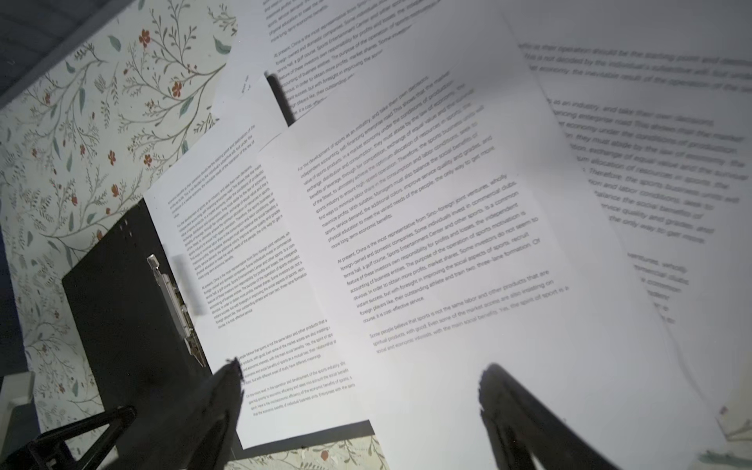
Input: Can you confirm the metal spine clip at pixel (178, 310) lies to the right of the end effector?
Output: no
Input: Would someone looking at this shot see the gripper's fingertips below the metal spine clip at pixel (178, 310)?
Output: yes
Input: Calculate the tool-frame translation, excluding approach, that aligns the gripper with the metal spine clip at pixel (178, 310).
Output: 21.7 centimeters to the left, 13.6 centimeters down
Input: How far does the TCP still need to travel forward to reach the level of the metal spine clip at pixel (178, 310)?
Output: 18.2 centimeters
